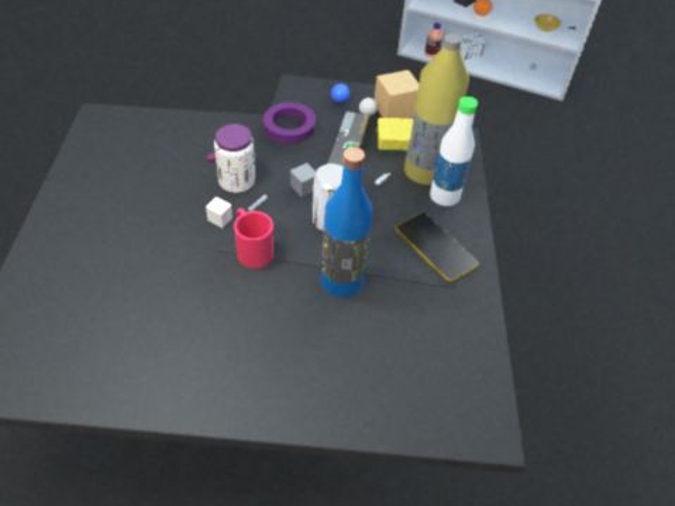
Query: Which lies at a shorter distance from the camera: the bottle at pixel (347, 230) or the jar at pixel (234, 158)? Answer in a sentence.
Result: The bottle is closer.
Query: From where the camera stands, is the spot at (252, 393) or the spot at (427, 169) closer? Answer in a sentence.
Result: The spot at (252, 393) is nearer.
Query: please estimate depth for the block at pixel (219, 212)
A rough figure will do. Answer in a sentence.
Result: I'd estimate 1.2 m.
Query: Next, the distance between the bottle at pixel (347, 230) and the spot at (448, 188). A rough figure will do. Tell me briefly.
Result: Around 0.3 m.
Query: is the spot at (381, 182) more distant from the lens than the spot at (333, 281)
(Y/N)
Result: Y
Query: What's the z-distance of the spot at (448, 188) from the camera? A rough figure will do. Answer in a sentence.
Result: The spot at (448, 188) sits about 1.3 m away.
